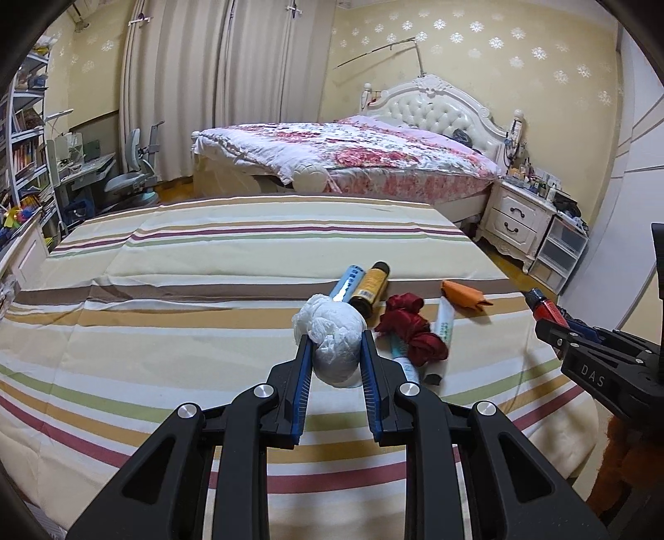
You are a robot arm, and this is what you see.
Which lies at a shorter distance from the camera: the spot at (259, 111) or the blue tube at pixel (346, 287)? That would be the blue tube at pixel (346, 287).
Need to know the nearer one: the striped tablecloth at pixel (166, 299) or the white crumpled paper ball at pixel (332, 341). The white crumpled paper ball is in front.
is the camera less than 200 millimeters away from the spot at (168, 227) no
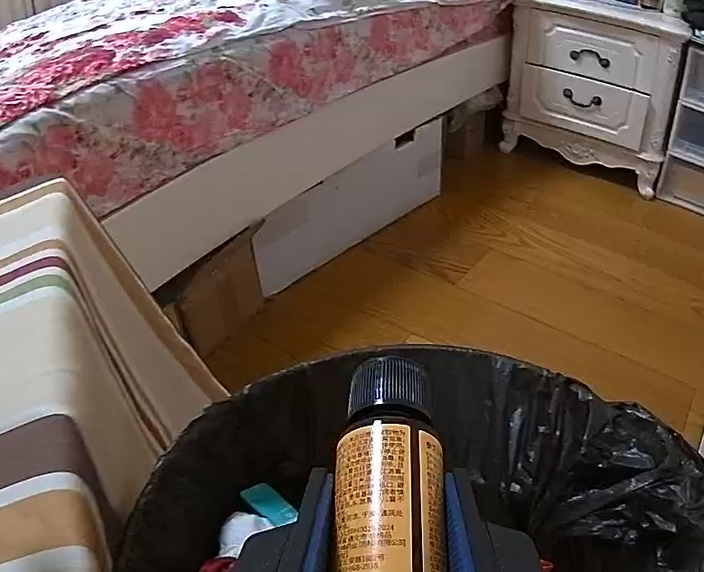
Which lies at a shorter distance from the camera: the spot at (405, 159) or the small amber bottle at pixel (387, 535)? That would be the small amber bottle at pixel (387, 535).
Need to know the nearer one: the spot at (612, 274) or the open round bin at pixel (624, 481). The open round bin at pixel (624, 481) is in front.
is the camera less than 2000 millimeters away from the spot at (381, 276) yes
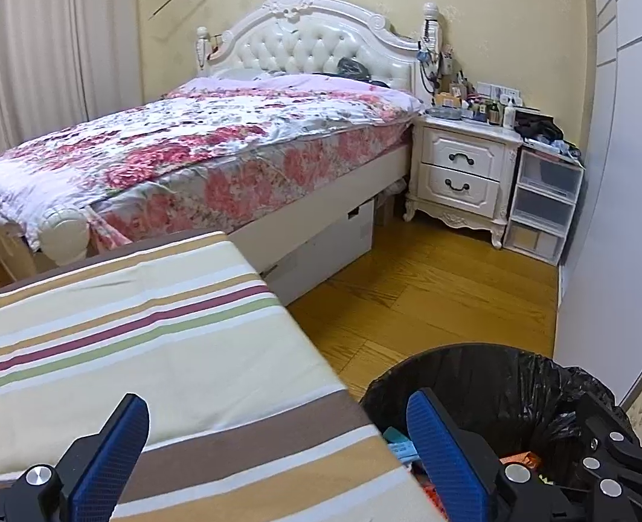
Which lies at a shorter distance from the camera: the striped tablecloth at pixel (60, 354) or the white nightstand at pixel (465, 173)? That would be the striped tablecloth.
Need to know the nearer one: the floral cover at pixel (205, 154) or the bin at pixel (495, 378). The bin is in front.
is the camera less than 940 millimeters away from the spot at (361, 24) no
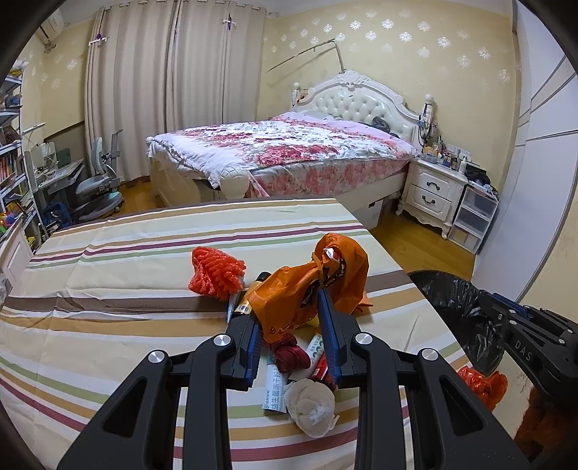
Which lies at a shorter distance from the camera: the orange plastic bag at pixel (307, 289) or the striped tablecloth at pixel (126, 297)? That would be the orange plastic bag.
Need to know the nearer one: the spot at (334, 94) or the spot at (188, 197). The spot at (188, 197) is in front.
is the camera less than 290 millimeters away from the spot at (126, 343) yes
